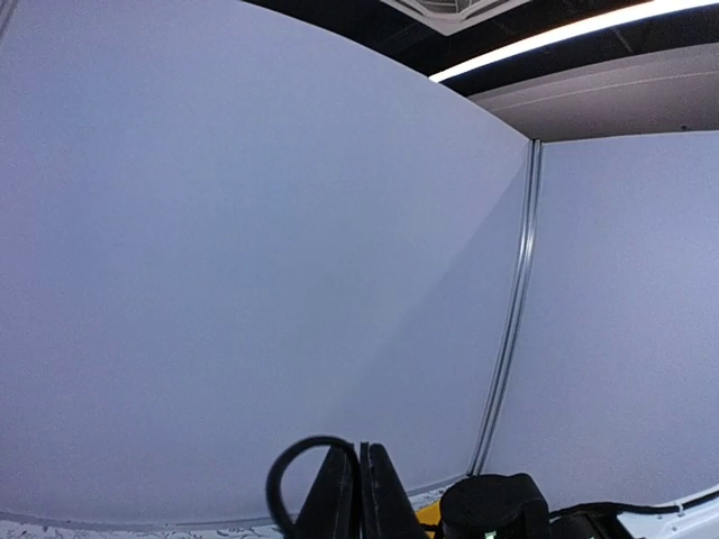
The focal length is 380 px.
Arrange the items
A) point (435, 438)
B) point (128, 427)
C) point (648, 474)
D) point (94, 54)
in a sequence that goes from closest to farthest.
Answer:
point (94, 54)
point (128, 427)
point (648, 474)
point (435, 438)

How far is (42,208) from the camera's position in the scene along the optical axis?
1.392 feet

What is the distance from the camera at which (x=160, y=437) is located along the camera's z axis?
1.776 feet

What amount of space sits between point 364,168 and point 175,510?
0.733 m

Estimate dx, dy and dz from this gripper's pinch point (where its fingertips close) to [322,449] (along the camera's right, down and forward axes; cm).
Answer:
(-6.6, 31.5, 60.3)

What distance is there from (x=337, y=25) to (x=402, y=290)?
3032 millimetres

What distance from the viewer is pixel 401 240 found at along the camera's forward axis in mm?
743

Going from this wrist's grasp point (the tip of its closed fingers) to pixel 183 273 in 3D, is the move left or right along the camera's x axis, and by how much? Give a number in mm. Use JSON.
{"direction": "left", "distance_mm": 264}

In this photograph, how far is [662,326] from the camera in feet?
2.002

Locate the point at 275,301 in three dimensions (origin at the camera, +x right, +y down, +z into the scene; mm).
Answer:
(-134, 62, 627)

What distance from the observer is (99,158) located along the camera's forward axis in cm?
46.2

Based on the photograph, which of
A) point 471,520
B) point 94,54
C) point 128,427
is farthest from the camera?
point 128,427

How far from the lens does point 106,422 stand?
19.43 inches

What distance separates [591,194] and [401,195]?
1.582 feet

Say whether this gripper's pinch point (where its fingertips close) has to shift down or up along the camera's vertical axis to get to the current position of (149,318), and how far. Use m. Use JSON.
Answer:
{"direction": "down", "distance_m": 0.031}

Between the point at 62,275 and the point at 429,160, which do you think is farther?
the point at 429,160

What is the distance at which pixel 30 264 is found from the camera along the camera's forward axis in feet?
1.386

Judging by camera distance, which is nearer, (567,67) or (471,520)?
(471,520)

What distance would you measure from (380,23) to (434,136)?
8.705 feet

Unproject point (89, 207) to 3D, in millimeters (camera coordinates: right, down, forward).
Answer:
(-390, -84, 463)

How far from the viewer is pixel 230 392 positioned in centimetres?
60.1

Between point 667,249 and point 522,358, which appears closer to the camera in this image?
point 667,249

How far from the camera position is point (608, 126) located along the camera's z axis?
95.87 inches

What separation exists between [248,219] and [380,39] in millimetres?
3003

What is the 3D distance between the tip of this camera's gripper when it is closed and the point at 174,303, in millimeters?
530

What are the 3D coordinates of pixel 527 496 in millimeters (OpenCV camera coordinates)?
(111, 151, 200)

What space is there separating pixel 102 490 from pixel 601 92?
3.048 m
